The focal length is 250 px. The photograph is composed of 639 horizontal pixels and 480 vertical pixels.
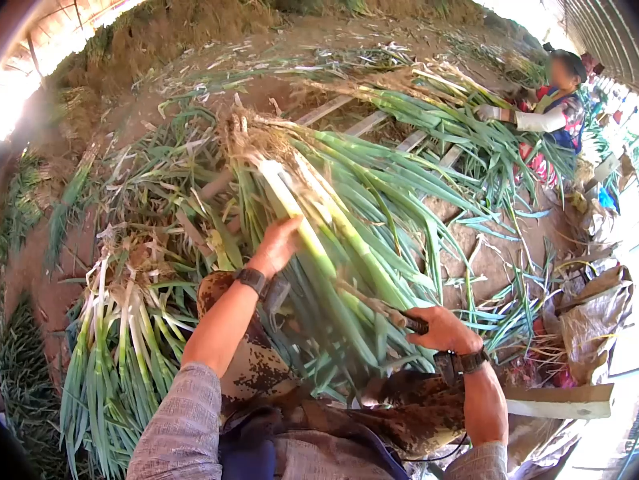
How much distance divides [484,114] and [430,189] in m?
0.57

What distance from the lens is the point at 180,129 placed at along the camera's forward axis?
1230 mm

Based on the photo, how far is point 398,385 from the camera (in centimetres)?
58.6

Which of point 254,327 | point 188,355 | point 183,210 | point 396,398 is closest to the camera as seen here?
point 188,355

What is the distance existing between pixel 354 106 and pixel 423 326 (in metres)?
1.35

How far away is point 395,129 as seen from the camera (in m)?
1.29

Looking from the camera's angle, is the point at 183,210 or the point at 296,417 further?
the point at 183,210

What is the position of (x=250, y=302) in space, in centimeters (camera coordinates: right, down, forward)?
(-12.8, 11.3, 42.8)

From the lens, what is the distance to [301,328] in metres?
0.60

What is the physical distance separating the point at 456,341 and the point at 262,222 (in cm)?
53.5

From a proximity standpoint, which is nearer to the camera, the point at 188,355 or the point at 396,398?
the point at 188,355

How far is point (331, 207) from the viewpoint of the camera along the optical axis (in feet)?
1.91

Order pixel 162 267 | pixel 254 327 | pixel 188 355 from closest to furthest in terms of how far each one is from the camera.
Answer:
pixel 188 355 < pixel 254 327 < pixel 162 267

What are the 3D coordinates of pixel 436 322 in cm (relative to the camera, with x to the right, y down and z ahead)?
(20.9, 14.9, 38.8)

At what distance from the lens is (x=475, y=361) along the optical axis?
31.4 cm

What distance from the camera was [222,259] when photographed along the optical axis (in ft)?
2.04

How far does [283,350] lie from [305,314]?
0.11 metres

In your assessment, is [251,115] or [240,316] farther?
[251,115]

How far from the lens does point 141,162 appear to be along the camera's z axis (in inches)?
44.30

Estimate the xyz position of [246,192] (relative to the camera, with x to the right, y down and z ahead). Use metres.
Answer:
(-0.208, -0.134, 0.673)

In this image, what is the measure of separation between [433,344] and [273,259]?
341 mm

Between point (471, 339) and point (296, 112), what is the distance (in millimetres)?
1407

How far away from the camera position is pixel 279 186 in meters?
0.54
